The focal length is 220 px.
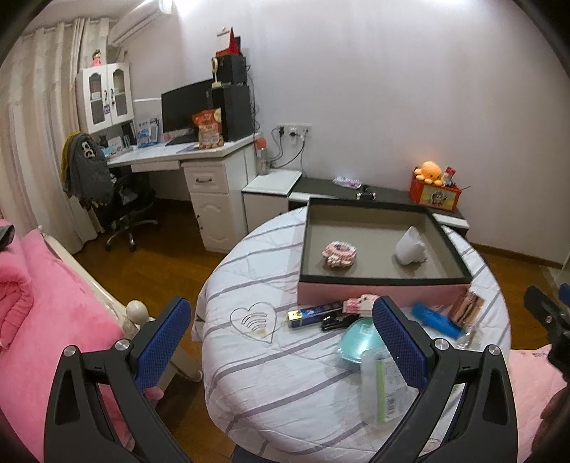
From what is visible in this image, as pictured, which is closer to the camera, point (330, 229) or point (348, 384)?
point (348, 384)

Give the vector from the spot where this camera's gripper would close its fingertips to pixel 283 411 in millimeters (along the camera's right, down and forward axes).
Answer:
(4, 155, 49)

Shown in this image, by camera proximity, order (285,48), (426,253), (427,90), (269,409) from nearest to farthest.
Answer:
(269,409) → (426,253) → (427,90) → (285,48)

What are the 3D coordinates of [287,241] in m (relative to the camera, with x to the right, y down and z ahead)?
(0.015, 0.014, 0.429)

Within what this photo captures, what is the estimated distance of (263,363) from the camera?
0.755 ft

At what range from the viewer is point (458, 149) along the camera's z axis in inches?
41.75

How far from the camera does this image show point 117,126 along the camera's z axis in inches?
64.97

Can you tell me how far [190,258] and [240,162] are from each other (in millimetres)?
755

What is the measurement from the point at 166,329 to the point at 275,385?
18.6 cm

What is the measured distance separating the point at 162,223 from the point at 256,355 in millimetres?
1996

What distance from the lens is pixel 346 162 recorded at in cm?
142.1

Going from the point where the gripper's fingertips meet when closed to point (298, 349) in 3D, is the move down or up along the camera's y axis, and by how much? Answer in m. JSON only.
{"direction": "down", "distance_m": 0.108}

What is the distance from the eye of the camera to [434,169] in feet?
3.429

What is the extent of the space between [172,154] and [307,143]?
0.907 meters

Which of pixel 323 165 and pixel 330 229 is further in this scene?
pixel 323 165

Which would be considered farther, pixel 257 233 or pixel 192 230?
pixel 192 230

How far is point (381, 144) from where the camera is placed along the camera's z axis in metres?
1.268

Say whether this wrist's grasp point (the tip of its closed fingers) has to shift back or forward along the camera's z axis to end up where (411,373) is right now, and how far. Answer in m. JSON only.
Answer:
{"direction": "back", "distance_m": 0.069}

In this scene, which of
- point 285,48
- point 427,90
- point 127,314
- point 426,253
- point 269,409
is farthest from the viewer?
point 285,48

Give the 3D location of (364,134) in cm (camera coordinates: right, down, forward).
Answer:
(56.1, -66.0, 126.8)

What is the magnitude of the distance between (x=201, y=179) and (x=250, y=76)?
0.833 metres

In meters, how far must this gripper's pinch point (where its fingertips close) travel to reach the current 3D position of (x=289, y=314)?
0.157

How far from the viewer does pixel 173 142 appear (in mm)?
1506

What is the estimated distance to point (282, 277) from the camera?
1.149 feet

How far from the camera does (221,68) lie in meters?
1.013

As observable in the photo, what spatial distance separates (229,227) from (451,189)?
1.453 meters

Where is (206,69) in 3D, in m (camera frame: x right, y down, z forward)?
(-0.577, -1.289, 1.285)
